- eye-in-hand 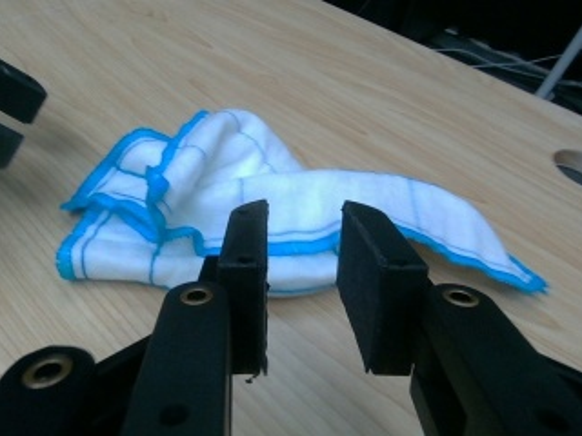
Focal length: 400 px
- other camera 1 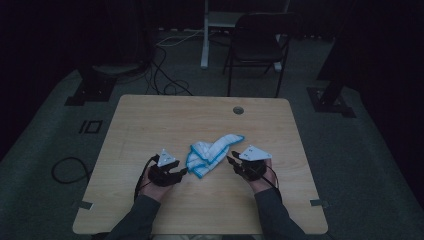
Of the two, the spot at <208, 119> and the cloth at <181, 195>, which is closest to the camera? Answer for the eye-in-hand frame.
the cloth at <181, 195>
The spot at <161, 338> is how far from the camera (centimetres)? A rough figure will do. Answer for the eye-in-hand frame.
6cm
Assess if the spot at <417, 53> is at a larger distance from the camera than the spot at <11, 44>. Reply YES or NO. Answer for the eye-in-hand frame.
YES
